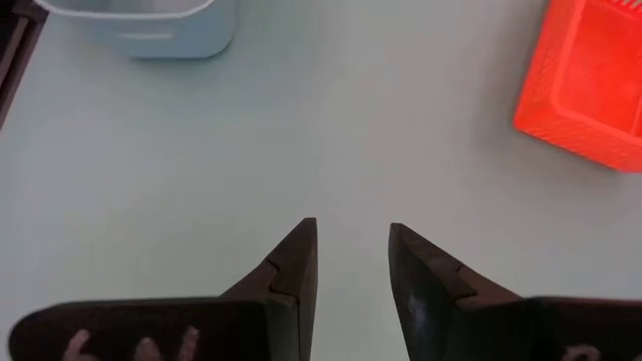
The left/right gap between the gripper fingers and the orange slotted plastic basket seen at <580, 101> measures 180 mm right.
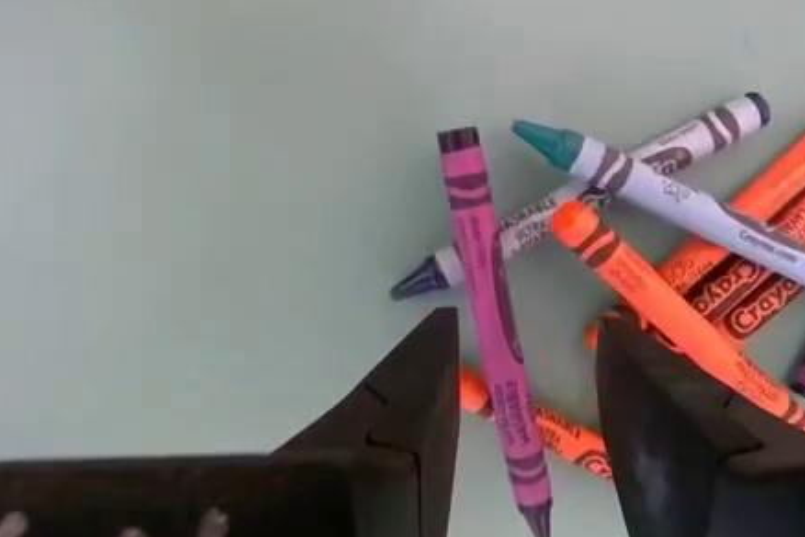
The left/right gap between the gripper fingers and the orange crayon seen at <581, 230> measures 13 mm right.
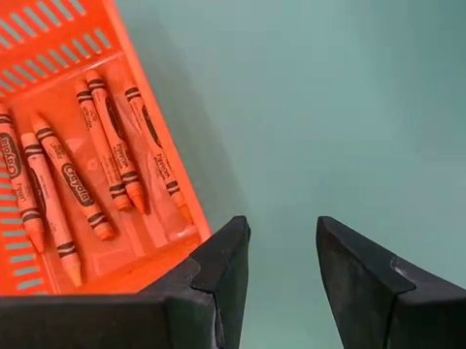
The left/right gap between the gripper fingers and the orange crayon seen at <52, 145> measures 126 mm left.
